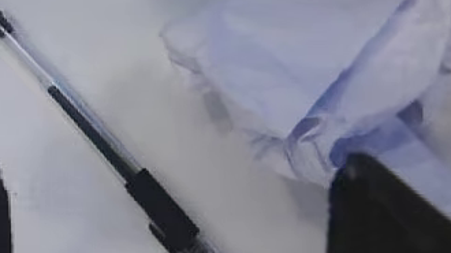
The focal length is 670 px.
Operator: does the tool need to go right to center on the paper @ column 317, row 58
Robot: Yes
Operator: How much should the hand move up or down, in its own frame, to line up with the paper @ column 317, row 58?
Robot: 2.4 centimetres down
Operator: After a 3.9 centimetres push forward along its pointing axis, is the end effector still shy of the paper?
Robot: Yes
